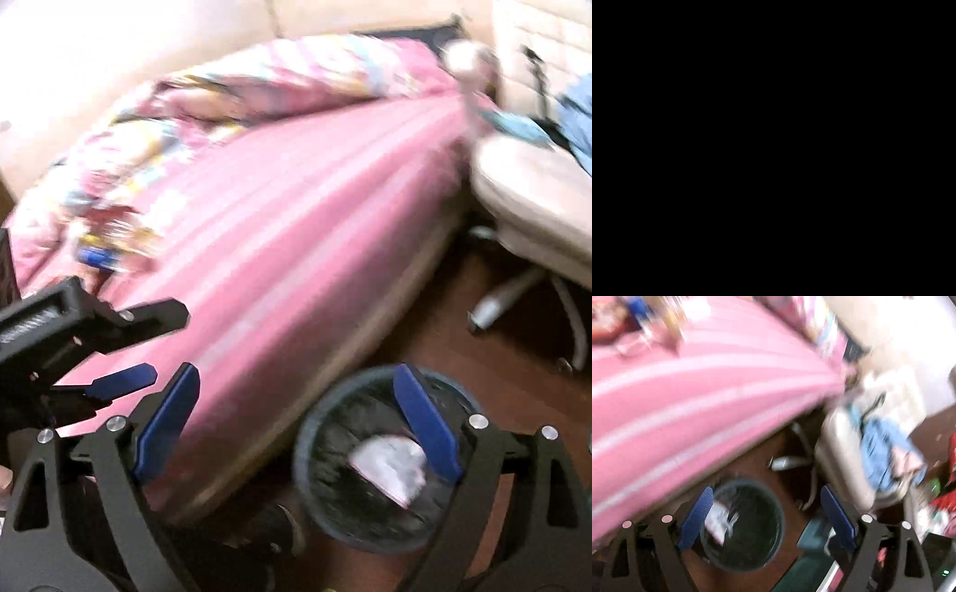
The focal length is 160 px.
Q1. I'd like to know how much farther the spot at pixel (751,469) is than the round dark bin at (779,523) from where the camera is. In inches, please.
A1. 14.0

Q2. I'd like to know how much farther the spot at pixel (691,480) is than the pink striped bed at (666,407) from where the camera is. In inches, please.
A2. 2.4

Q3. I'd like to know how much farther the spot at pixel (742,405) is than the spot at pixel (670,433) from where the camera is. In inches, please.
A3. 3.8

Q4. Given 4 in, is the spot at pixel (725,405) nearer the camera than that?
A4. No

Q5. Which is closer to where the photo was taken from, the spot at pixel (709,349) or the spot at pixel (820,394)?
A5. spot at pixel (709,349)

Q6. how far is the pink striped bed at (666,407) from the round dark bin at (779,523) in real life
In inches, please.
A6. 17.5

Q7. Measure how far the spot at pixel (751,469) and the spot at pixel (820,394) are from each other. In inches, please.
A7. 19.5

